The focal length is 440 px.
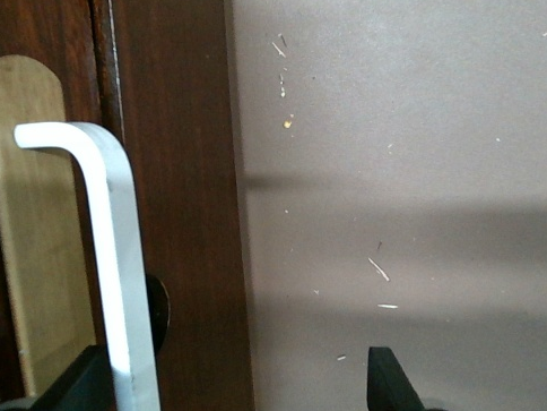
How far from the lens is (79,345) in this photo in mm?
152

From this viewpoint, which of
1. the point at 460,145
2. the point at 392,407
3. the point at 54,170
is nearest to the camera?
the point at 392,407

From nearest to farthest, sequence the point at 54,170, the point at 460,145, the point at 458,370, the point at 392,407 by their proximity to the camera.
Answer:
the point at 392,407 → the point at 54,170 → the point at 460,145 → the point at 458,370

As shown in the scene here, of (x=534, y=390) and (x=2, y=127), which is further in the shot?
(x=534, y=390)

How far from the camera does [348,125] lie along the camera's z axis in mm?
250

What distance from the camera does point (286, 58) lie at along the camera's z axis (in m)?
0.26

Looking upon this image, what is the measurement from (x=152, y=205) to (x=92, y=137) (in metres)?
0.07

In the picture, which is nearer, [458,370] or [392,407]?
[392,407]

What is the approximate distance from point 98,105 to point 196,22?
8.9 centimetres

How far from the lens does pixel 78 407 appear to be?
0.419ft

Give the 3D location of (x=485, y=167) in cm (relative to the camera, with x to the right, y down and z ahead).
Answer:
(11.1, -2.0, 23.0)

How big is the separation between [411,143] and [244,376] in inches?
7.02

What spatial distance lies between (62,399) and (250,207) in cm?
17.5

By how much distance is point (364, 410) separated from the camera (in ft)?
0.92

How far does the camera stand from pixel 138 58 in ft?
0.59

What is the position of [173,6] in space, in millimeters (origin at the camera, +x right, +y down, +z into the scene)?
(-48, -95, 204)

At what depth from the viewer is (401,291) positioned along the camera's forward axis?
10.17 inches

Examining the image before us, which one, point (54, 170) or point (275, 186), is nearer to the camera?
point (54, 170)

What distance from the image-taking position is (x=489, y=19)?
0.22 meters

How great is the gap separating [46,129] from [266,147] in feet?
0.52

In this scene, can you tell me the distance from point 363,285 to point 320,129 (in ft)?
0.32

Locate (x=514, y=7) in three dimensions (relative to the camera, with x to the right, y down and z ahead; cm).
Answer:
(11.8, -9.7, 21.1)

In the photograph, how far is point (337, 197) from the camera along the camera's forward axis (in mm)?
261
